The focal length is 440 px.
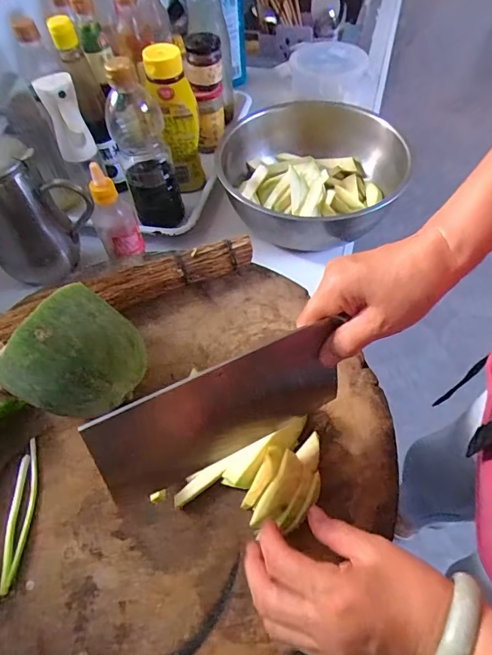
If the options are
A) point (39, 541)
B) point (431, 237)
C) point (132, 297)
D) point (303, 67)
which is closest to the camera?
point (431, 237)

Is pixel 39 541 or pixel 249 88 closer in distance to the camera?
pixel 39 541

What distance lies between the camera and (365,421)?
42.9 centimetres

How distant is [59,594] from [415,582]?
0.912ft

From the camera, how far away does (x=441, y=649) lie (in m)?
0.26

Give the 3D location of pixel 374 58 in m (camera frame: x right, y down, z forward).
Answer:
(0.282, -0.590, 0.962)

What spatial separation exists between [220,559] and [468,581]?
0.19m

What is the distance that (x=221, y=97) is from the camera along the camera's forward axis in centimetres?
76.0

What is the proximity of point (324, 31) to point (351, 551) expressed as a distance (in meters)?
1.03

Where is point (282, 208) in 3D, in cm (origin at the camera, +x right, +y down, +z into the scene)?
(5.6, -17.9, 66.0)

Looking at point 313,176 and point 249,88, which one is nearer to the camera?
point 313,176

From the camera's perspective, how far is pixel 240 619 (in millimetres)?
344

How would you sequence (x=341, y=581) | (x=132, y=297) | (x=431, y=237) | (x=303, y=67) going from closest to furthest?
1. (x=341, y=581)
2. (x=431, y=237)
3. (x=132, y=297)
4. (x=303, y=67)

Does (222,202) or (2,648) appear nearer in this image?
(2,648)

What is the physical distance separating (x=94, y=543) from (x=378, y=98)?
0.95 meters

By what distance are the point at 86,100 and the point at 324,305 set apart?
536 mm

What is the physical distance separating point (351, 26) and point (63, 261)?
2.873ft

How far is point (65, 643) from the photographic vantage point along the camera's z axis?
338mm

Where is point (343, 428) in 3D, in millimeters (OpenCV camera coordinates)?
(96, 98, 429)

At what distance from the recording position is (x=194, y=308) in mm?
516

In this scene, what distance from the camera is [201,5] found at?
0.71 metres

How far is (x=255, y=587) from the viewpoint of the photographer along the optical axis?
300mm

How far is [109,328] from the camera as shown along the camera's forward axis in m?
0.39
